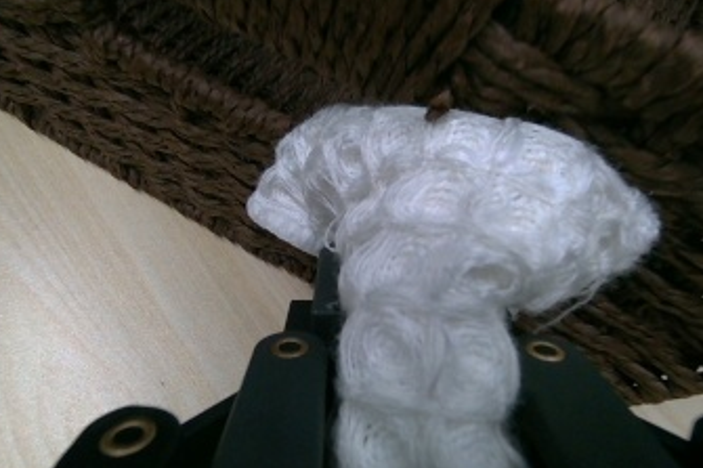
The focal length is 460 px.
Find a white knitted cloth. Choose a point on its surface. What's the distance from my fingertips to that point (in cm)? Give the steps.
Where the fingertips would meet: at (381, 267), depth: about 11.2 cm
White knitted cloth: at (481, 219), depth: about 6.6 cm
Ahead = object depth - fingertip depth = 6.6 - 11.2 = -4.6 cm
Right of the fingertips: about 1.1 cm
Down from the fingertips: about -1.0 cm
Total distance = sqrt(ahead^2 + right^2 + down^2) = sqrt((-4.6)^2 + 1.1^2 + (-1.0)^2) = 4.8 cm
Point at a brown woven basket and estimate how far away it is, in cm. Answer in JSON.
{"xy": [164, 78], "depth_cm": 10.7}
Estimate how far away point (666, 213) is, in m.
0.065
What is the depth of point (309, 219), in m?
0.087
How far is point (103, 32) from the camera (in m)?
0.106
